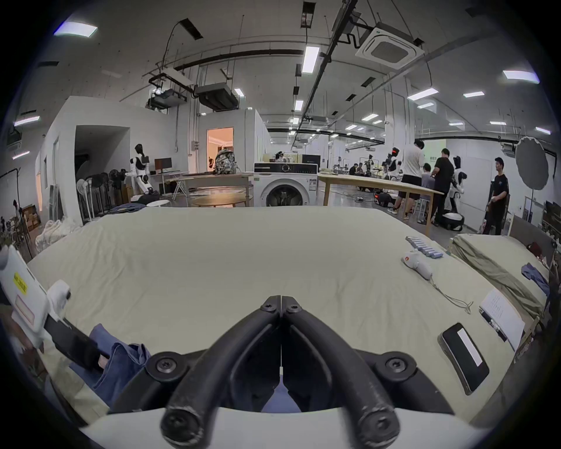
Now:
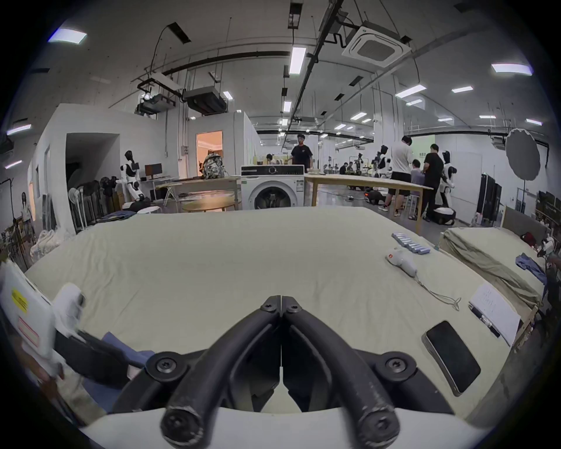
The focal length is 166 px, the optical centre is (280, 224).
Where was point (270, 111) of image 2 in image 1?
[281, 110]
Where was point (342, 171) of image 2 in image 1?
[352, 172]
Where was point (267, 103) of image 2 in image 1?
[279, 101]
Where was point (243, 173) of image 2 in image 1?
[256, 169]
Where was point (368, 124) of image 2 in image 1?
[379, 126]
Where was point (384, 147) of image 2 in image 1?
[395, 150]
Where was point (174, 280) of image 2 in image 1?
[188, 276]
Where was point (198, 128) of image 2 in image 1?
[209, 124]
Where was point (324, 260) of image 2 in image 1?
[342, 260]
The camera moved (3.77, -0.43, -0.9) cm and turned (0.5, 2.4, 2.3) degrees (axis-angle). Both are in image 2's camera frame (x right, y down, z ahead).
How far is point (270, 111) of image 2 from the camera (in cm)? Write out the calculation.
In image 1: (281, 110)
Lens distortion: too large to triangulate
Depth ≈ 746.9 cm
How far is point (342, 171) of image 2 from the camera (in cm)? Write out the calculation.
In image 1: (352, 172)
Lens distortion: too large to triangulate
Depth ≈ 767.1 cm
